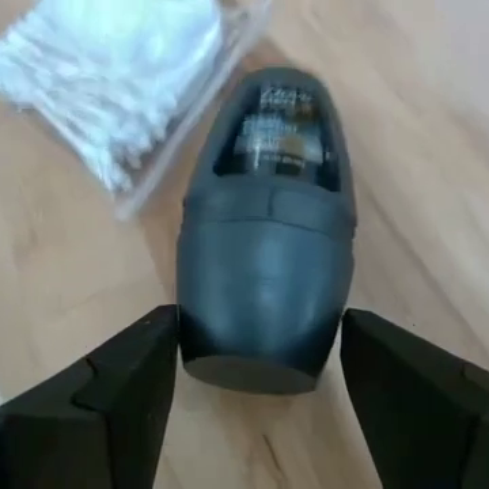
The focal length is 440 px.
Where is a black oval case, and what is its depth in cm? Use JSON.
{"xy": [265, 231], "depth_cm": 9.9}
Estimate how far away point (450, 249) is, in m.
0.140
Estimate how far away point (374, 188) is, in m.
0.152
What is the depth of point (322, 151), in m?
0.113
